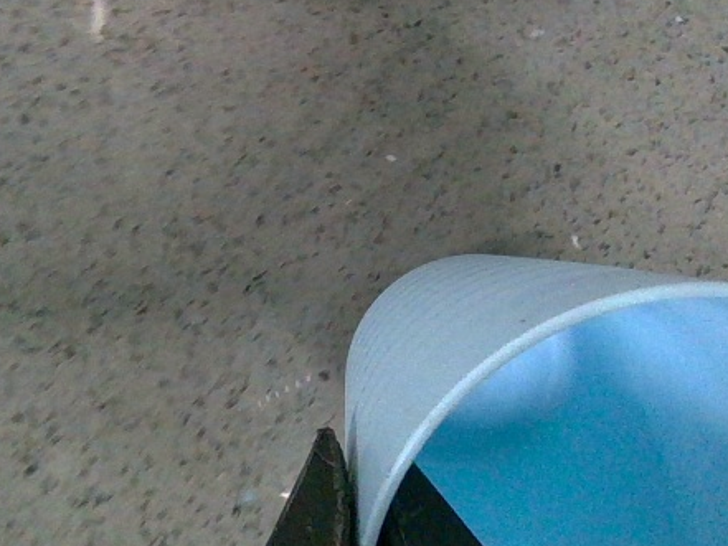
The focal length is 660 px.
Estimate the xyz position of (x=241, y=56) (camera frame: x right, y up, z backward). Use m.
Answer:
(-0.030, 0.053, -0.161)

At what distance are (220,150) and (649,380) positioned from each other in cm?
10.7

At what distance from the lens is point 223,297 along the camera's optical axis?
154 millimetres

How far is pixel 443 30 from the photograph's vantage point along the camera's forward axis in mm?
179

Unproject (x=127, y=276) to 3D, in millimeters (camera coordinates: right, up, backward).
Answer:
(-55, -1, -147)

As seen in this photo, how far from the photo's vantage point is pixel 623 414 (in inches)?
5.72

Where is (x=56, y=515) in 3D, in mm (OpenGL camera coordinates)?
(-68, -54, -138)

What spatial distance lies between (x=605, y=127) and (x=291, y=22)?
9.2 cm

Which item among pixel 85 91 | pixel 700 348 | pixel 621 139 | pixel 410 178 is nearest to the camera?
pixel 700 348

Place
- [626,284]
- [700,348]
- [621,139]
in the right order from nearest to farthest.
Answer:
[626,284], [700,348], [621,139]

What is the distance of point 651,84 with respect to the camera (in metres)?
0.198

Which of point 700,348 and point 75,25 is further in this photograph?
point 75,25

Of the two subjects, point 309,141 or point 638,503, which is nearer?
point 638,503

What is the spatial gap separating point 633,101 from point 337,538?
6.53 inches

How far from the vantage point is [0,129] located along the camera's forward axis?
0.464 feet

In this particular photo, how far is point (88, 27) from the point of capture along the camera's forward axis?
0.491 feet

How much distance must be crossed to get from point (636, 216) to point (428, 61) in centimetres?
7.3

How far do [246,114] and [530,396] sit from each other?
98mm

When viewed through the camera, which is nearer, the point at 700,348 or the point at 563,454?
the point at 700,348

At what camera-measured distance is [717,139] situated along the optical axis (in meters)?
0.204

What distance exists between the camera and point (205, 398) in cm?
15.0

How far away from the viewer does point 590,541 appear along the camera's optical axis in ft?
0.434
